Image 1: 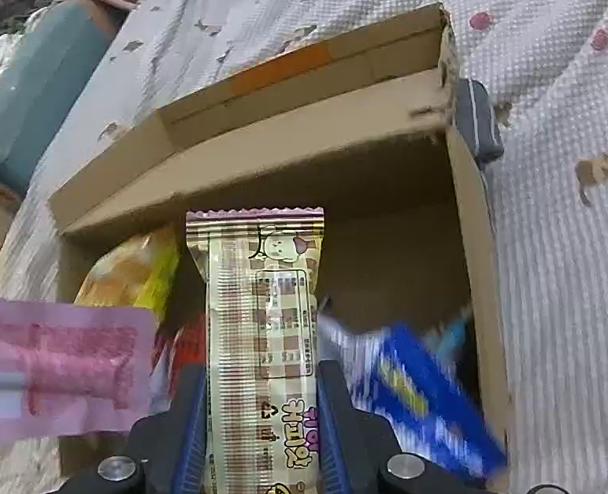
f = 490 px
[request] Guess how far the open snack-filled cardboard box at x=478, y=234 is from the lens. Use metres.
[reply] 0.214
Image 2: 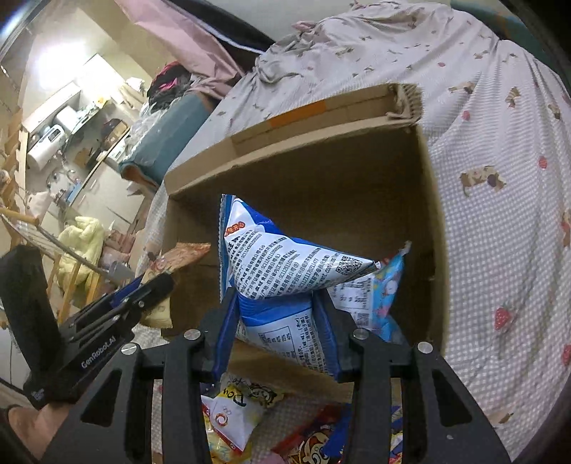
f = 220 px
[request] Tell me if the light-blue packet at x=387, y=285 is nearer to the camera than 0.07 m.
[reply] no
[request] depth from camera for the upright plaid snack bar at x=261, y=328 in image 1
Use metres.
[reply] 0.117
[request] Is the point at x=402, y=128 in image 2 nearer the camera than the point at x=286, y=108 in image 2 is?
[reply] yes
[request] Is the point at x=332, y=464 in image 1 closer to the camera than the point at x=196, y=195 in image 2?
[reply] yes
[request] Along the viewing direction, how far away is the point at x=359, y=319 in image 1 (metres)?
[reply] 0.319
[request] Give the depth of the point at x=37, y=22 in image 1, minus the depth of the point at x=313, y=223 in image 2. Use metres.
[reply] 0.499
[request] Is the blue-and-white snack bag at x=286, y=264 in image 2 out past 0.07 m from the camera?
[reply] yes
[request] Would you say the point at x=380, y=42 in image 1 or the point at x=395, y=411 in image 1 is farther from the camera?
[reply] point at x=380, y=42 in image 1
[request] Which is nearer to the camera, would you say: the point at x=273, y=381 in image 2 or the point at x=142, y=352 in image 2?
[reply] point at x=142, y=352 in image 2
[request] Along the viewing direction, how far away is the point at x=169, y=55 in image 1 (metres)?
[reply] 0.700
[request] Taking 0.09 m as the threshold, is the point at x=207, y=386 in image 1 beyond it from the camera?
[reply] yes
